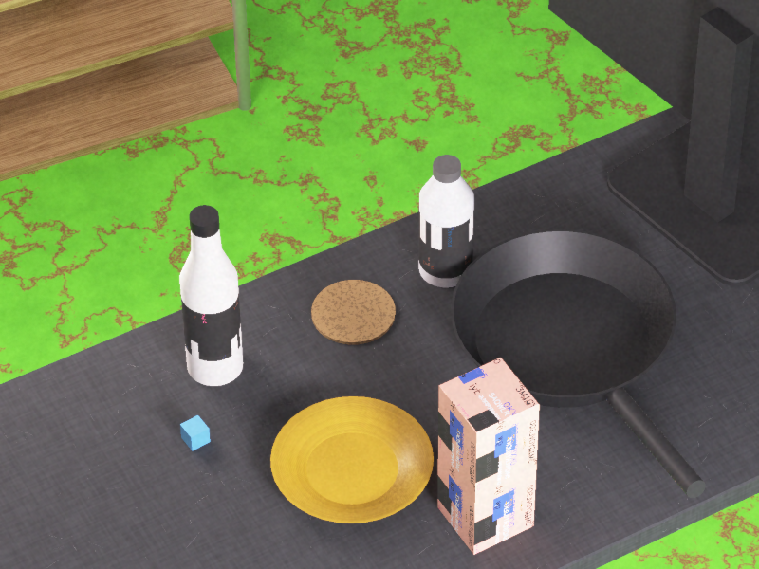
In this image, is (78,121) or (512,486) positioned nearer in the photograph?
(512,486)

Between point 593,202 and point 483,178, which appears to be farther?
point 483,178

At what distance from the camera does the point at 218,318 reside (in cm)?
315.3

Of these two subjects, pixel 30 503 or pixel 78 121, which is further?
pixel 78 121

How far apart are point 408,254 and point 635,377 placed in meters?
0.324

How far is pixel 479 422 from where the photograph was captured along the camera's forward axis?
2943mm

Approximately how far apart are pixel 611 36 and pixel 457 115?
1.138 metres

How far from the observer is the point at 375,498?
3.123 m

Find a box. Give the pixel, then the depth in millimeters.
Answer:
(487, 455), 2969 millimeters

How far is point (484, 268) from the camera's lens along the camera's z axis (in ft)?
10.815

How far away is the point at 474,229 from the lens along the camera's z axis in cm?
338.2

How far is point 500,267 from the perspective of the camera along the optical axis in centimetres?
330.9

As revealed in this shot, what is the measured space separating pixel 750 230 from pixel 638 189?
0.448ft

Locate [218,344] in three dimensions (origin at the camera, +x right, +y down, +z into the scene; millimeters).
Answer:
(-168, 63, 3183)

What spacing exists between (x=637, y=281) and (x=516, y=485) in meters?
0.362

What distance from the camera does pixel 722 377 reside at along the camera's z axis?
3233 mm

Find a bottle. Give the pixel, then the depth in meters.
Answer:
[210,304], 3.136 meters

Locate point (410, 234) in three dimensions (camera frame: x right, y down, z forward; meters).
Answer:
(0.034, -0.055, 3.377)

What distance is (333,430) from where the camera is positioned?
3181 millimetres
